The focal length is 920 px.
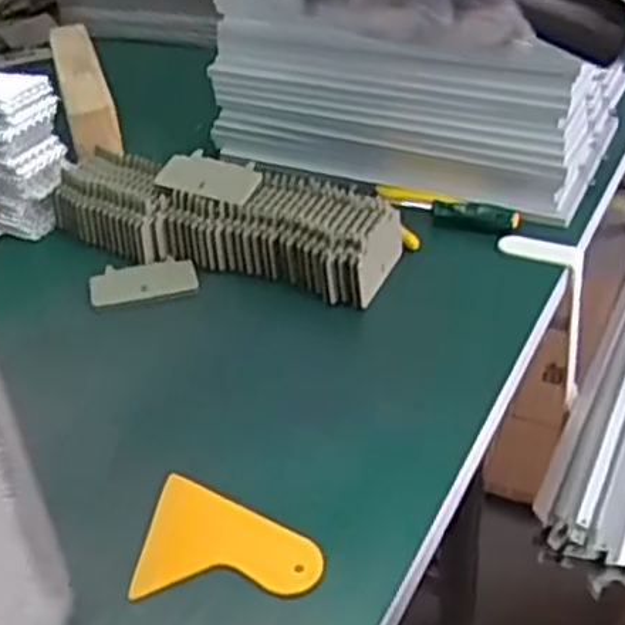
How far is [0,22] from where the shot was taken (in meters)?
1.205

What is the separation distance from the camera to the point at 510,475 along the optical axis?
59.54 inches

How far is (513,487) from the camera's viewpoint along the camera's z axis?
1508 millimetres

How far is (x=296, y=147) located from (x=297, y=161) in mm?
15

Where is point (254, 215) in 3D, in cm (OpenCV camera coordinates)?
(-4.6, -7.8, 73.2)

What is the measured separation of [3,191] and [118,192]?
114mm

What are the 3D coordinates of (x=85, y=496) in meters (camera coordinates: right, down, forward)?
(-0.131, 0.105, 0.542)

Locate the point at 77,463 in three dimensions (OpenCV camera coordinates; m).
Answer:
(-0.135, 0.086, 0.537)

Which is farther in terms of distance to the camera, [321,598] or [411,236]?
[411,236]

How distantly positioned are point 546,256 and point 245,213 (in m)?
0.238

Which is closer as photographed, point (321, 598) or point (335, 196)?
point (321, 598)

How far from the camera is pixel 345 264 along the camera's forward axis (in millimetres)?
692

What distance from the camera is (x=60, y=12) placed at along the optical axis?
1221 mm

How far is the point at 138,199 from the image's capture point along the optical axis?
2.460 feet

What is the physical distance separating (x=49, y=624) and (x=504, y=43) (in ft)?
1.168

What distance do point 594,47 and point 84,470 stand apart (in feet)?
1.223

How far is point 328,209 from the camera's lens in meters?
0.731

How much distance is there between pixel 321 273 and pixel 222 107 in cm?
26.4

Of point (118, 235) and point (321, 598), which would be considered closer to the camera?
point (321, 598)

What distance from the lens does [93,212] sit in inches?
30.25

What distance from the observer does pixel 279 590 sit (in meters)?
0.522
